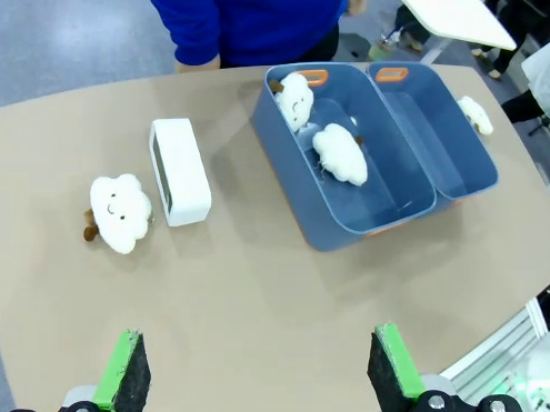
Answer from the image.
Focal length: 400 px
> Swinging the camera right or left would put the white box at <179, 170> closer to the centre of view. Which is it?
left
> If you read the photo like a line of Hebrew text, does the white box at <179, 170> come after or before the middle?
after
